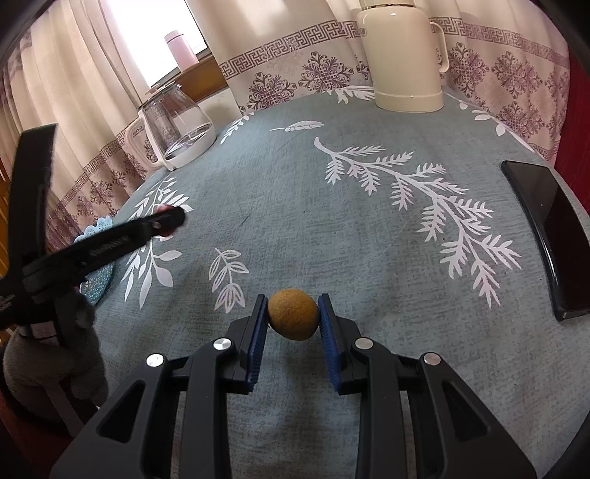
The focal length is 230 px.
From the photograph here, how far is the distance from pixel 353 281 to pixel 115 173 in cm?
91.2

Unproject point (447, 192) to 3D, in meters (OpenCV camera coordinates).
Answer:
(0.130, -0.042, 0.155)

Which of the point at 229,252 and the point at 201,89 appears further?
the point at 201,89

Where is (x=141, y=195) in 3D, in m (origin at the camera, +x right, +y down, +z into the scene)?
(-0.343, -0.108, 0.423)

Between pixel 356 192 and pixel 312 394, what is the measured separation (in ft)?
0.525

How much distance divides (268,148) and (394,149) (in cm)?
18.0

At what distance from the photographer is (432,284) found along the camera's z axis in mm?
118

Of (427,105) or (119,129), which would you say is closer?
(427,105)

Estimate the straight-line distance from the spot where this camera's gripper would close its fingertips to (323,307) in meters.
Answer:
0.028

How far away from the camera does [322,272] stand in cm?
15.3

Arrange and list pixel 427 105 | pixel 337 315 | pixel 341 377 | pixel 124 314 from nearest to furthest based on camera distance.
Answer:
pixel 341 377 < pixel 337 315 < pixel 124 314 < pixel 427 105

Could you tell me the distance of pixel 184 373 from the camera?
0.061 m

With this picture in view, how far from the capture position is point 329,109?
1.172ft

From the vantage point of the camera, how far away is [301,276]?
157 millimetres

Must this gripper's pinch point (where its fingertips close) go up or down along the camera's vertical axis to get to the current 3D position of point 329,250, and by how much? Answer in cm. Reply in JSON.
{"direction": "up", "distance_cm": 3.1}

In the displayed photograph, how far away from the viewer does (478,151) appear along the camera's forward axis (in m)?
0.172

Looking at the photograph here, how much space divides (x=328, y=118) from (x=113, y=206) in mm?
912

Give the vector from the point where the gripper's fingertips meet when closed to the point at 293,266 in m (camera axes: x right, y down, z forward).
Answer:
(-0.001, -0.019, 0.035)

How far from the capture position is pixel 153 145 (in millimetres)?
412

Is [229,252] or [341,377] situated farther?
[229,252]

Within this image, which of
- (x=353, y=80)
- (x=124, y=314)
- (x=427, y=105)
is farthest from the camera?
(x=353, y=80)

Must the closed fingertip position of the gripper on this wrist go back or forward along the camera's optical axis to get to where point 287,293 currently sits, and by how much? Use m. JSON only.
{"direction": "back", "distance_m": 0.018}

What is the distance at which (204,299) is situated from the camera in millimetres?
173

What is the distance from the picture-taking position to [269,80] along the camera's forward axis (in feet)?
1.599

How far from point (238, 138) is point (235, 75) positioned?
22.0cm

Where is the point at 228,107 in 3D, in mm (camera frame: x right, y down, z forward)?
(-195, -409, 581)

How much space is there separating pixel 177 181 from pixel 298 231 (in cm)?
31.0
